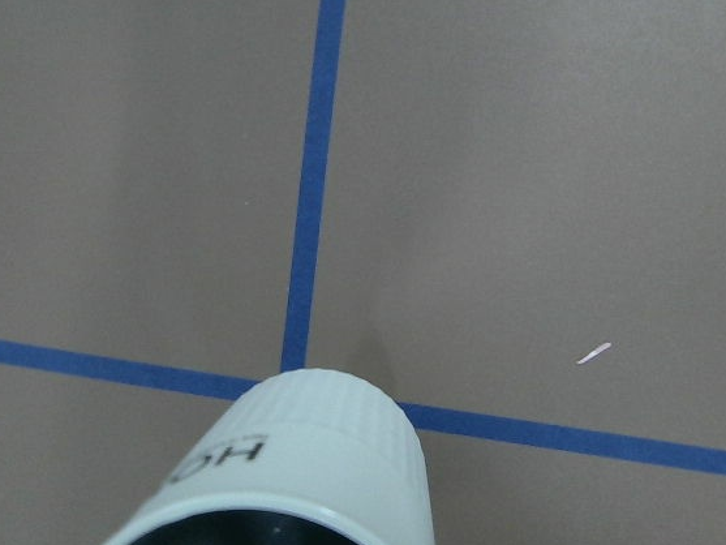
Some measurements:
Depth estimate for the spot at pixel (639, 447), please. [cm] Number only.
25.7
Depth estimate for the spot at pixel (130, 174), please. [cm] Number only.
27.0
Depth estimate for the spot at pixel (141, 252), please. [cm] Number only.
27.2
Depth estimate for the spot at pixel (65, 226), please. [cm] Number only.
27.5
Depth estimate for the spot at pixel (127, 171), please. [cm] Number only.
27.0
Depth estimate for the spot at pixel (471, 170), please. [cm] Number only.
25.6
